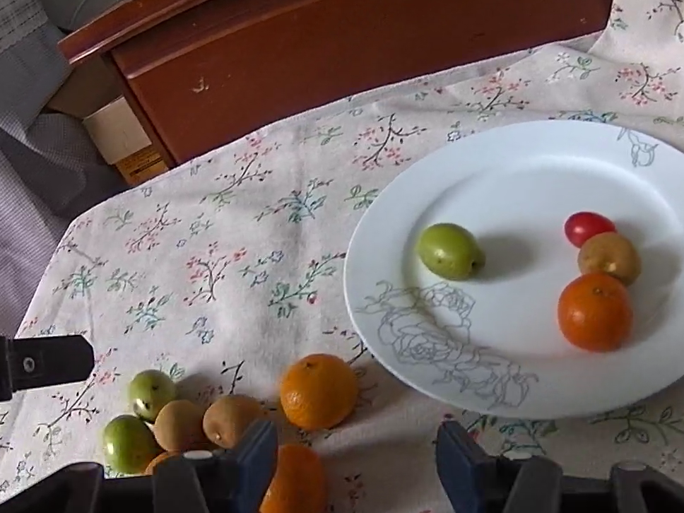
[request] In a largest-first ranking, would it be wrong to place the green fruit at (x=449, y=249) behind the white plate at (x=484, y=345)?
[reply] No.
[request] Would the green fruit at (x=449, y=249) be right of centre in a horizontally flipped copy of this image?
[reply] No.
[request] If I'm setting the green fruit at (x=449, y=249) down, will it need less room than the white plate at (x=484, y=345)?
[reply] Yes.
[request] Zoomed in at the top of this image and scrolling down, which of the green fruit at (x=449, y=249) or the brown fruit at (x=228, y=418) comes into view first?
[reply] The green fruit.
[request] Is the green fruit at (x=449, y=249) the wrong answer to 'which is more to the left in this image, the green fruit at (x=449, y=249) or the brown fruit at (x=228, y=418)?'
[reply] Yes.
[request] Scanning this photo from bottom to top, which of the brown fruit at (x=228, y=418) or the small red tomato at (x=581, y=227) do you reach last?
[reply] The small red tomato.
